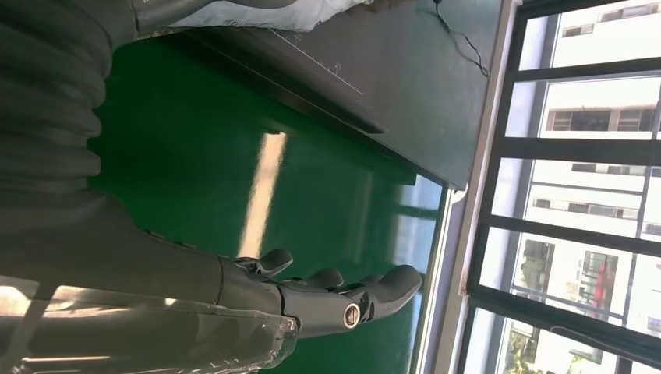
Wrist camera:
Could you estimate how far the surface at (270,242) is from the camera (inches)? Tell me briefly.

Relative to the camera, the surface at (270,242) sits at a depth of 15.2 in.

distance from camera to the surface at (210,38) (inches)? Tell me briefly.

The distance from the camera to the surface at (210,38) is 9.0 in.

